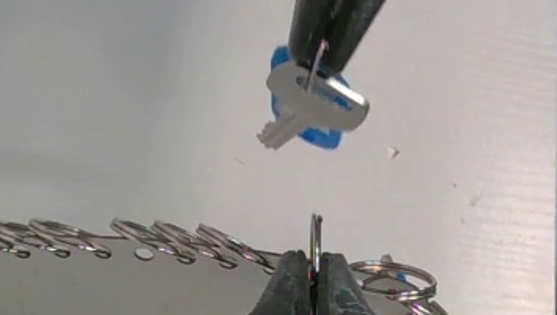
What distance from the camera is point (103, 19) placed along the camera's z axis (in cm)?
30.0

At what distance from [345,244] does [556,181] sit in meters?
0.094

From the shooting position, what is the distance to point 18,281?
0.589ft

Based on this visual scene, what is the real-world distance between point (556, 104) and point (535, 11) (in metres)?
0.048

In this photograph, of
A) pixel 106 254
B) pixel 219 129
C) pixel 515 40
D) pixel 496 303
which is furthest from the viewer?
pixel 515 40

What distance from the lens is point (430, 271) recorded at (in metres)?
0.259

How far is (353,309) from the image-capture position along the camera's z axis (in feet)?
0.345

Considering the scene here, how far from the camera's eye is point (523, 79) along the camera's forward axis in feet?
0.967

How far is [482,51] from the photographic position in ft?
0.984

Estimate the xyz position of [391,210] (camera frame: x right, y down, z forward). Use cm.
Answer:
(4.5, 2.1, 26.9)

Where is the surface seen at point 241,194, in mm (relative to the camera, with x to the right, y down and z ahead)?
(-14, 15, 270)

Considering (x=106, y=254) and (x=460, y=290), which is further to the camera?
(x=460, y=290)

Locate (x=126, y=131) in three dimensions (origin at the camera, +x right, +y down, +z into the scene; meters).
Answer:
(-0.061, -0.010, 0.280)

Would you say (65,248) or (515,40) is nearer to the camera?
(65,248)

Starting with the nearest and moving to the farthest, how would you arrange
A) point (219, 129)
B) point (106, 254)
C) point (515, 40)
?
point (106, 254), point (219, 129), point (515, 40)

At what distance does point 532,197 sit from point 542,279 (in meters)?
0.034

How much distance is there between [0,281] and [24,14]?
15.6 cm

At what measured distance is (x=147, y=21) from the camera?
30.0 centimetres

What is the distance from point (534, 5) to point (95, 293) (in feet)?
0.779

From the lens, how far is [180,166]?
274 millimetres

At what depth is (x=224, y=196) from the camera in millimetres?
270

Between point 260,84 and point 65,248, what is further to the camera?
point 260,84
